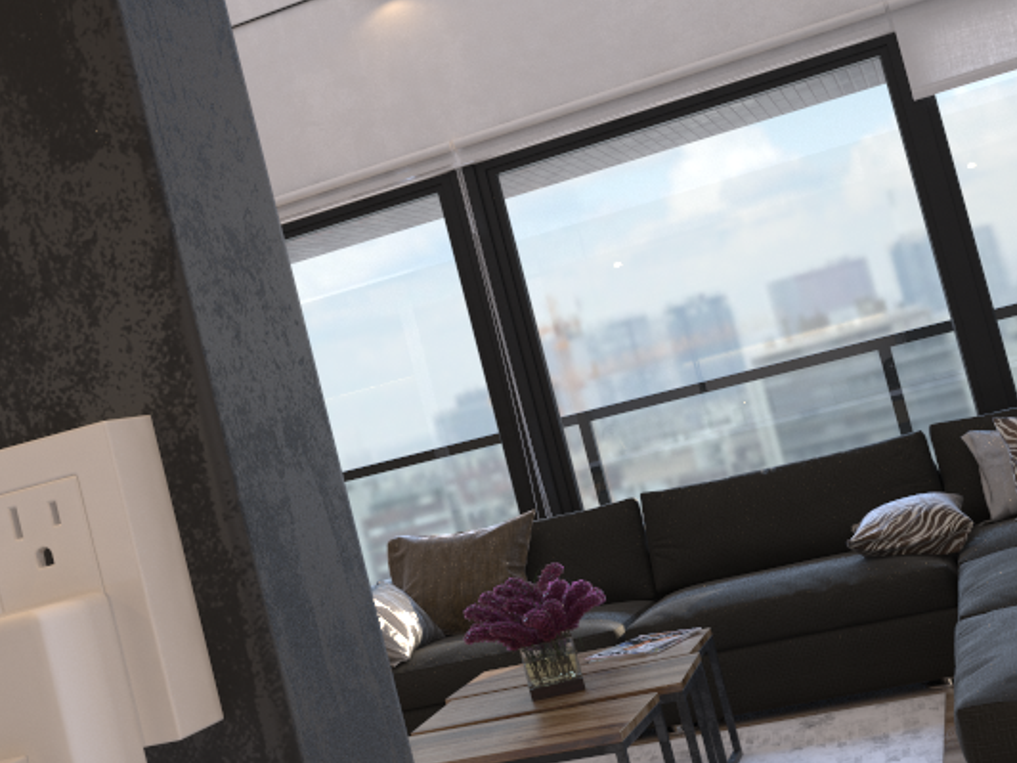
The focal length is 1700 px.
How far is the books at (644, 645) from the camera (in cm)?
452.1
